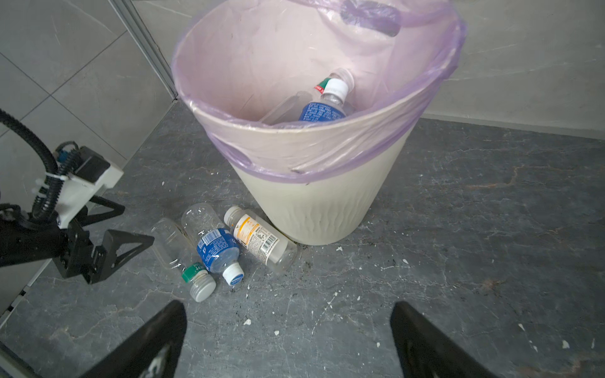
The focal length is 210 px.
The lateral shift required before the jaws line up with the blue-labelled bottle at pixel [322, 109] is 0.043 metres right.
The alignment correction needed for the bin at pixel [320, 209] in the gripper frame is 0.040 metres right and 0.047 metres down.
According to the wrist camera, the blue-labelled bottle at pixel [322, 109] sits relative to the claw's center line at 0.053 metres up.
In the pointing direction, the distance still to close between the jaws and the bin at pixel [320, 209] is 0.152 metres.
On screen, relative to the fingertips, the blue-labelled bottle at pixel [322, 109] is higher.
